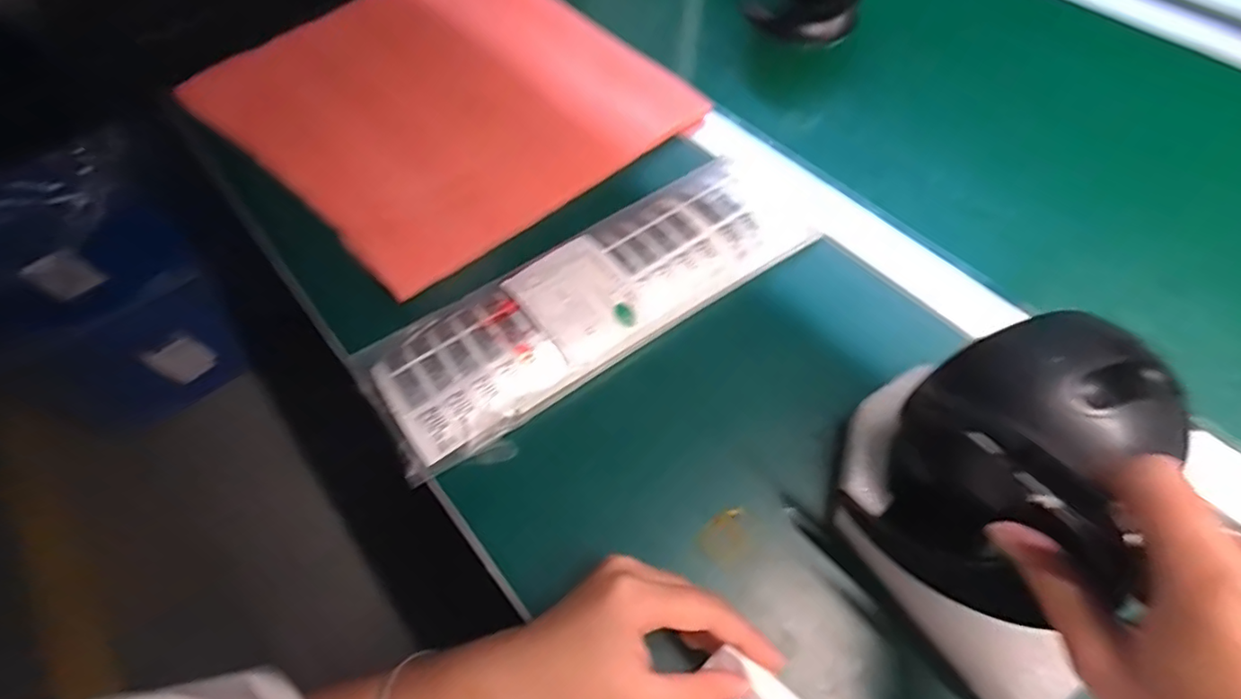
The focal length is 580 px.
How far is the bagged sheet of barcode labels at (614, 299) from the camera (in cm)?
43.1
